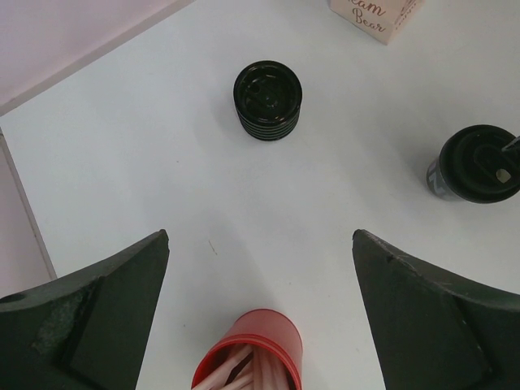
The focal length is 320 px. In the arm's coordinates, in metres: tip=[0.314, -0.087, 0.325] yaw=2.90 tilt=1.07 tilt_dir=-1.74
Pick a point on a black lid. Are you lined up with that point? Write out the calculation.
Black lid: at (481, 172)
Going straight down, the gripper lands at: (293, 249)
Offset right in the image ~ 0.211 m
Offset up in the image ~ 0.077 m
Image right, in the arm's axes = (cos(yaw), sin(yaw)) = (cos(2.90), sin(2.90)) = (-0.971, 0.239)
Image up, in the arm's axes = (-sin(yaw), cos(yaw)) = (-0.239, -0.971)
Move = offset right * image right + offset up * image up = 0.211 * (-0.971, 0.239) + 0.077 * (-0.239, -0.971) = (-0.223, -0.024) m
New position = tip + move = (0.314, -0.087) + (-0.223, -0.024) = (0.091, -0.111) m
Distance to move = sqrt((-0.223)**2 + (-0.024)**2) = 0.224 m
Lined up (within 0.02 m)? 0.224 >= 0.02, so no
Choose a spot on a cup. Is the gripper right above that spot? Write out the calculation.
Cup: at (264, 328)
Going straight down, the gripper lands at: (293, 249)
Offset right in the image ~ -0.030 m
Offset up in the image ~ -0.089 m
Image right, in the arm's axes = (cos(yaw), sin(yaw)) = (cos(2.90), sin(2.90)) = (-0.971, 0.239)
Image up, in the arm's axes = (-sin(yaw), cos(yaw)) = (-0.239, -0.971)
Move = offset right * image right + offset up * image up = -0.030 * (-0.971, 0.239) + (-0.089) * (-0.239, -0.971) = (0.050, 0.079) m
New position = tip + move = (0.314, -0.087) + (0.050, 0.079) = (0.364, -0.008) m
Distance to move = sqrt(0.050**2 + 0.079**2) = 0.093 m
Lined up (within 0.02 m)? 0.093 >= 0.02, so no
